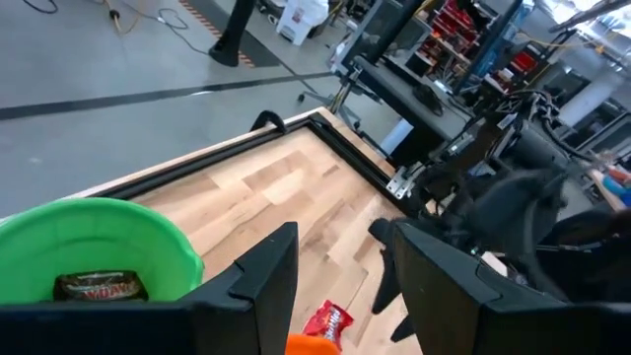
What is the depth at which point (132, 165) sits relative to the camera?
1.546 meters

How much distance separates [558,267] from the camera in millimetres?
739

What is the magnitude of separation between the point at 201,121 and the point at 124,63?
0.634 m

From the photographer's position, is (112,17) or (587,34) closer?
(112,17)

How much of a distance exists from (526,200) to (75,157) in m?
1.714

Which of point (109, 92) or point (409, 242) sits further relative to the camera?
point (109, 92)

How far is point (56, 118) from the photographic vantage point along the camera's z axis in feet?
4.952

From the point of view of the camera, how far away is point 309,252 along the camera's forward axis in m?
0.591

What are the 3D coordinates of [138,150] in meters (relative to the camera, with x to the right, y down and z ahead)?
(-0.923, -0.155, 1.630)

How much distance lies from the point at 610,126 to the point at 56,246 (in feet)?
18.274

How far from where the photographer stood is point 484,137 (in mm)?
600

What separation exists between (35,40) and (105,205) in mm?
2183

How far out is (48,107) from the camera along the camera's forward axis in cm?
153.0

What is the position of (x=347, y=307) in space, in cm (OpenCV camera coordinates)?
(5.1, 21.9, 55.1)

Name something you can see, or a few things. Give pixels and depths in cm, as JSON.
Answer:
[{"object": "dark brown wrapped sweet", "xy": [96, 287], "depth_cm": 33.5}]

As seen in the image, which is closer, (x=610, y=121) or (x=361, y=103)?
(x=361, y=103)

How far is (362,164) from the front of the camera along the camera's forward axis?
90.3 centimetres

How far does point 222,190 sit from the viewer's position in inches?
22.88
